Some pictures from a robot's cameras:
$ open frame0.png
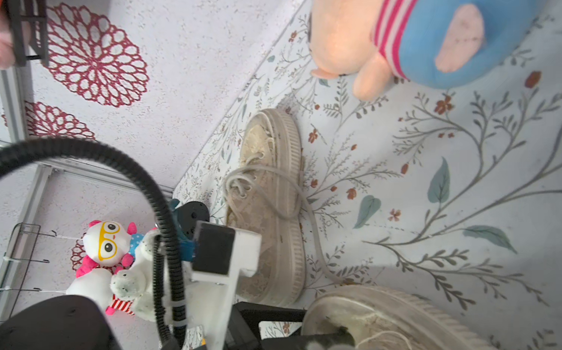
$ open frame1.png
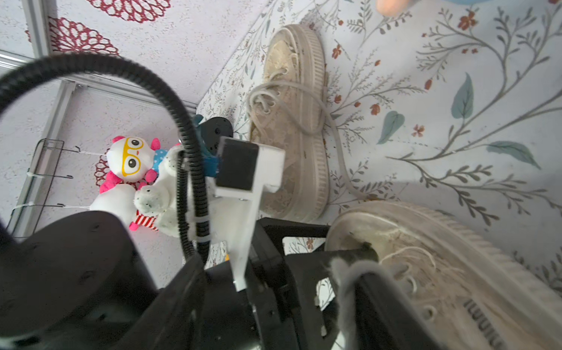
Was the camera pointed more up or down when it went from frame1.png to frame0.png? up
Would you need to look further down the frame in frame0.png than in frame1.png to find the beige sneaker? yes
